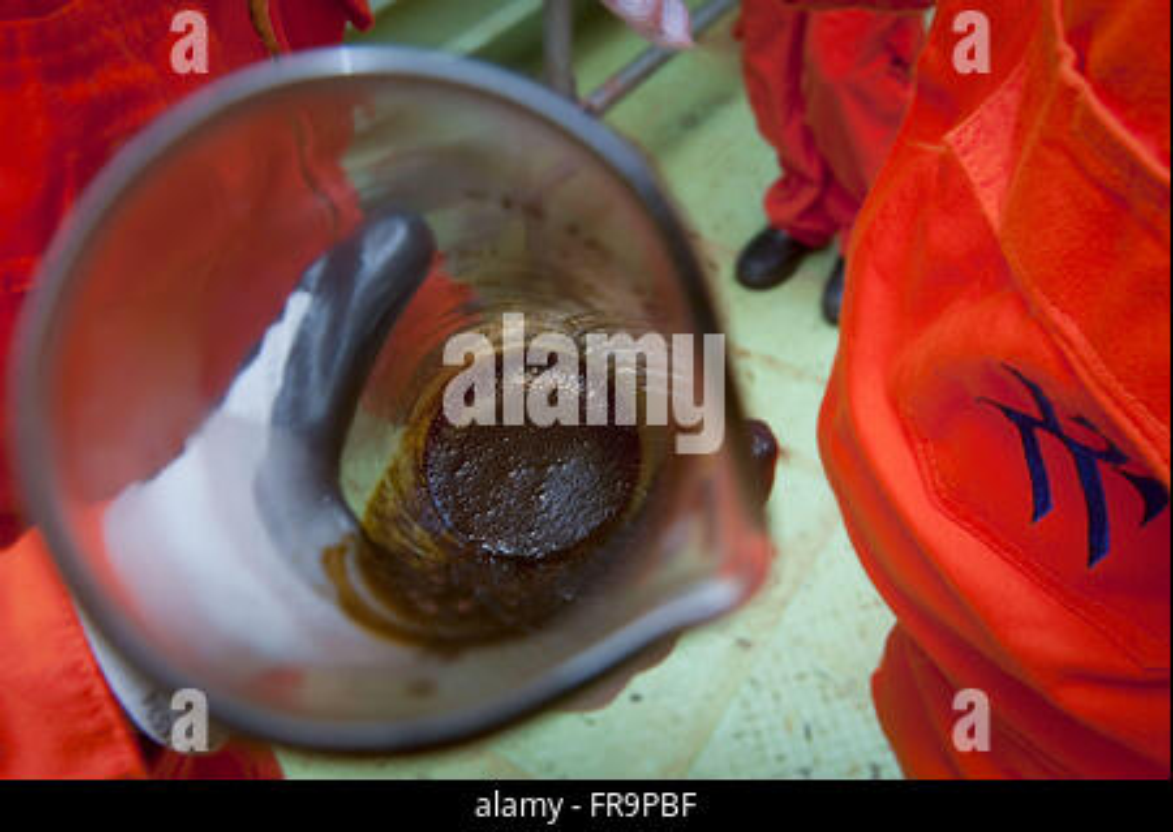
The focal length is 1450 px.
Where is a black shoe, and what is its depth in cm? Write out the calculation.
Location: (770, 259)
Endpoints: (738, 277), (801, 243)
Apparent span = √((801 - 738)² + (277 - 243)²) = 72 px
Actual span ≈ 14.0 cm
Depth = focal length · actual span / apparent span = 1450 · 14.0 / 72 = 281.9 cm
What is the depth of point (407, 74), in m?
0.933
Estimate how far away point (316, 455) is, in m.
1.081
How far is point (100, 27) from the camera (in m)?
1.316
